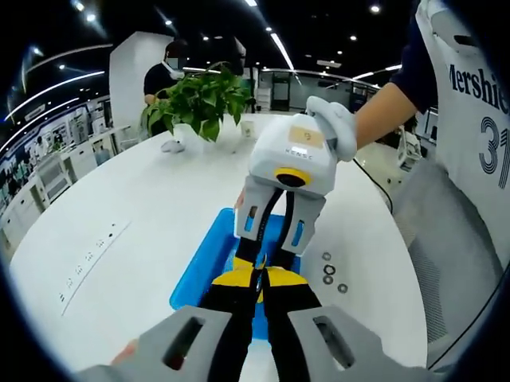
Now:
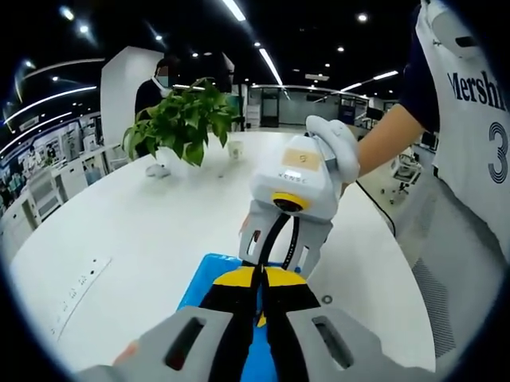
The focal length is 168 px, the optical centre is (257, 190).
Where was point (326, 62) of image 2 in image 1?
[338, 49]
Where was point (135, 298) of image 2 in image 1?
[153, 254]
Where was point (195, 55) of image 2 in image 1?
[206, 38]
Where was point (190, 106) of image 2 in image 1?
[208, 87]
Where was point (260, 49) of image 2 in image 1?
[272, 34]
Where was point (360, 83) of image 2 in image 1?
[372, 72]
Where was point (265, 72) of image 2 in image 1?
[277, 56]
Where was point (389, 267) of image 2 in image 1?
[384, 238]
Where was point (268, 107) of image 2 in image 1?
[278, 91]
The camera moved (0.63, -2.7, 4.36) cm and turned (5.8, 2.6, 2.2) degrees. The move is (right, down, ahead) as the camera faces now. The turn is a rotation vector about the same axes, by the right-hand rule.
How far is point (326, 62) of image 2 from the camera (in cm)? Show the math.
In image 1: (338, 49)
Lens distortion: too large to triangulate
Depth by eye ~ 325.5 cm
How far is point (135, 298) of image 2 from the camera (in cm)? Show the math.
In image 1: (153, 254)
Lens distortion: too large to triangulate
Depth by eye ~ 16.3 cm
